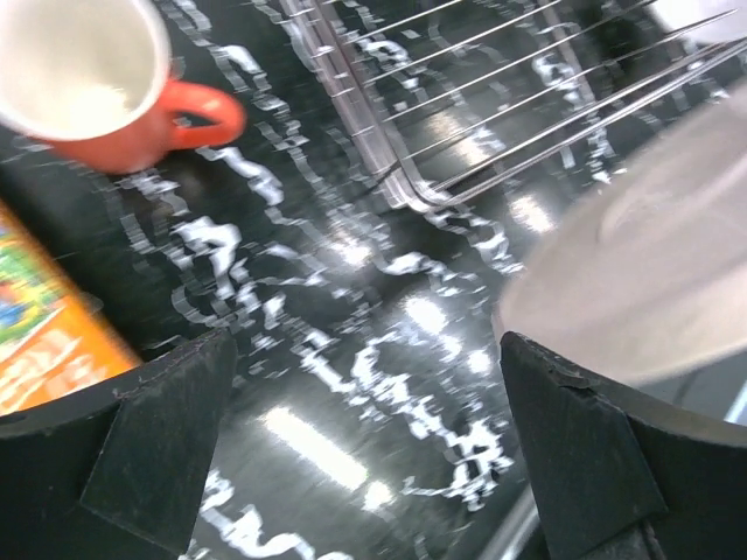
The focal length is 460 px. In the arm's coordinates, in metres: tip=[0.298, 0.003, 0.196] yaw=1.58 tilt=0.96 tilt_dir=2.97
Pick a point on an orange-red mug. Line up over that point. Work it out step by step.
Orange-red mug: pixel (84, 72)
Where the gripper would land: (306, 328)
Error right in the image ≈ -0.139 m
Error up in the image ≈ 0.150 m
Image right, in the arm's axes = (cos(yaw), sin(yaw)) = (cos(1.58), sin(1.58)) = (-0.009, 1.000)
Image up, in the arm's axes = (-sin(yaw), cos(yaw)) = (-1.000, -0.009)
Move = error right × image right + error up × image up = -0.139 × (-0.009, 1.000) + 0.150 × (-1.000, -0.009) = (-0.149, -0.140) m
Goal = tip + move = (0.298, 0.003) + (-0.149, -0.140) = (0.149, -0.137) m
Length of the move = √((-0.149)² + (-0.140)²) = 0.204 m
Lined up before the move (within 0.02 m)? 0.204 ≥ 0.02, so no
